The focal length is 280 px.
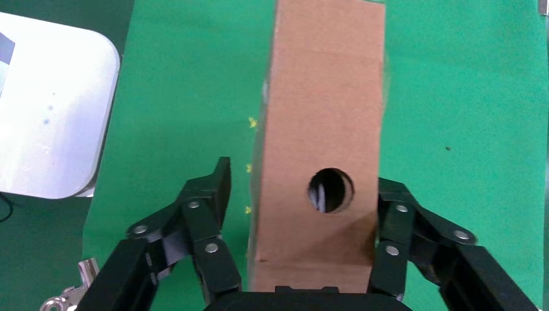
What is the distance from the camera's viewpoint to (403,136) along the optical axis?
377mm

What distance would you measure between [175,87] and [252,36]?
125 millimetres

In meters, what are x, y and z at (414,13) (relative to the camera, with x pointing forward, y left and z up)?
(0.395, -0.194, 0.204)

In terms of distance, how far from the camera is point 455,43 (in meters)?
0.391

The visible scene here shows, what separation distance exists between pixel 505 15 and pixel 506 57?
62 mm

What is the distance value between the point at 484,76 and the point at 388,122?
15.2 centimetres

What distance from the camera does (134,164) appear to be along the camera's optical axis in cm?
36.1

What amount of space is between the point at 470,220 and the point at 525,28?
0.283m

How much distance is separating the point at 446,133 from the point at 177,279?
399 millimetres

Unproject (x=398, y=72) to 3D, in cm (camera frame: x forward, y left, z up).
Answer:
(38.6, -16.8, 11.8)

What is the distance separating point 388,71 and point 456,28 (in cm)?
11.9

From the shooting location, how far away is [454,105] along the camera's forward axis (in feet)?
1.251

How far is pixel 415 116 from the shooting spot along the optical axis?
0.380 m

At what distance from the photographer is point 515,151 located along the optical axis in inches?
14.75

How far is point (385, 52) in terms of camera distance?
38.9cm

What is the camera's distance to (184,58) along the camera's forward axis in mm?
382

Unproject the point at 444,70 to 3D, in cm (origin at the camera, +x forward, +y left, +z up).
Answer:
(38.7, -23.2, 12.2)

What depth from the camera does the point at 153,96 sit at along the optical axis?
37.5cm
